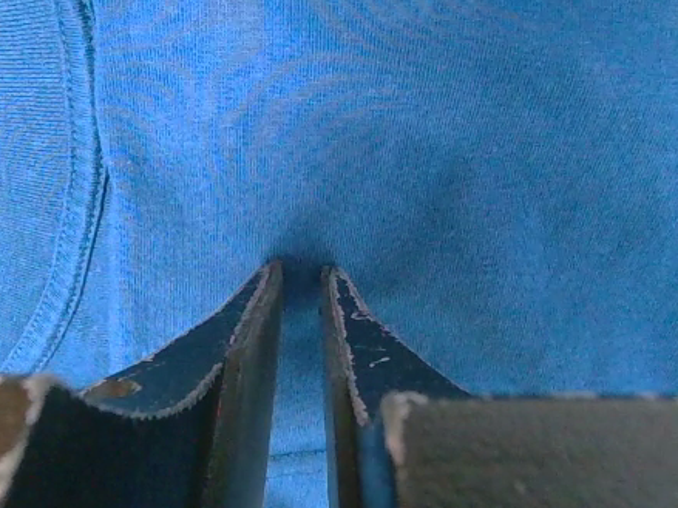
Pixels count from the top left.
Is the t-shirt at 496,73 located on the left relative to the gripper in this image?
no
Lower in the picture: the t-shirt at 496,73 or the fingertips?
the fingertips
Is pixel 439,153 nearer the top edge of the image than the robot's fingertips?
yes
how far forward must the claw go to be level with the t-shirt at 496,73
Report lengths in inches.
~1.0 inches
